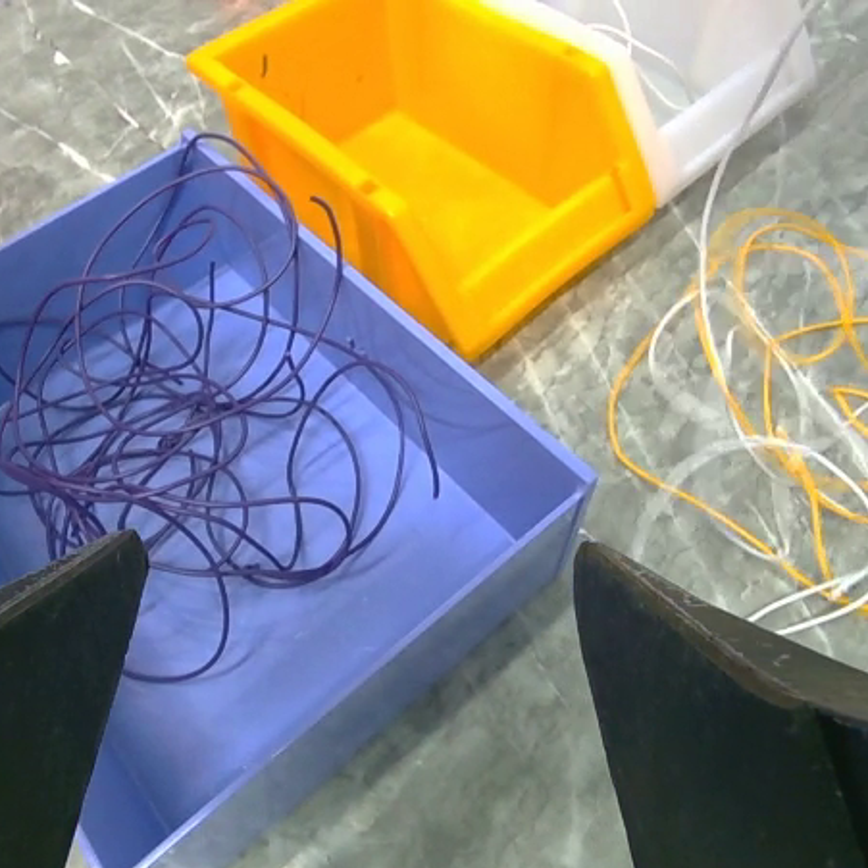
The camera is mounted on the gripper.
Q1. Taking the yellow bin @ (466, 143) as the fixed target, in which direction, right or left, must the blue bin @ (208, 759) travel within the frame?
A1. right

Q2. Image question: is the blue bin @ (208, 759) up or down from the yellow bin @ (466, 143)?
A2. down

Q3. Does the yellow bin @ (466, 143) have to move farther from or closer to the camera to get to the blue bin @ (208, 759)?
A3. closer

